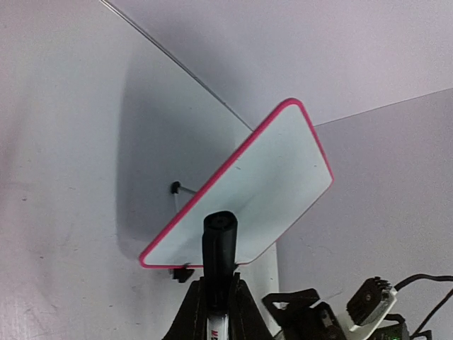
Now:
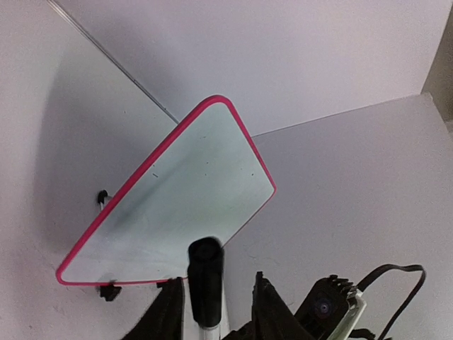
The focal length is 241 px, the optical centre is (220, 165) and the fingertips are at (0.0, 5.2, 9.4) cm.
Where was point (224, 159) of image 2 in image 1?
[293, 153]
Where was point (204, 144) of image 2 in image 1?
[279, 140]
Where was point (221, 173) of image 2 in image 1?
[290, 166]
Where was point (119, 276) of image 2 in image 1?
[193, 260]
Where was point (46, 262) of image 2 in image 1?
[127, 247]
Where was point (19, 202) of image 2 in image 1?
[103, 194]
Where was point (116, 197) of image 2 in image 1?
[203, 189]
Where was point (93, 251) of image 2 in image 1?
[174, 237]
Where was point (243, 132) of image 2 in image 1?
[311, 129]
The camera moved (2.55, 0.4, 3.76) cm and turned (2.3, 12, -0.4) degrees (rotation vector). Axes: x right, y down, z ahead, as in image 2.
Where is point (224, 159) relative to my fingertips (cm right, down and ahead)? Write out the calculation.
Match in image 1: (293, 153)
Lens distortion: too large to triangulate
Depth ≈ 28.6 cm
Right of the camera = (x - centre x) × depth / focal length = (224 - 220) × 28.6 / 241 = 0.5 cm
Down from the camera = (y - centre y) × depth / focal length = (159 - 165) × 28.6 / 241 = -0.7 cm
Offset = (right, down, depth) - fingertips = (0.5, -0.7, 28.6) - (0.0, 5.2, 9.4) = (0.5, -5.9, 19.2) cm
Between the fingers? no
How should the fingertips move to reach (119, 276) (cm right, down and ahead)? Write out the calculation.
Match in image 1: (193, 260)
Lens distortion: too large to triangulate
Depth ≈ 29.2 cm
Right of the camera ≈ -14.1 cm
Down from the camera ≈ 15.4 cm
Offset = (right, down, depth) - fingertips = (-14.1, 15.4, 29.2) - (0.0, 5.2, 9.4) = (-14.1, 10.2, 19.8) cm
Between the fingers? no
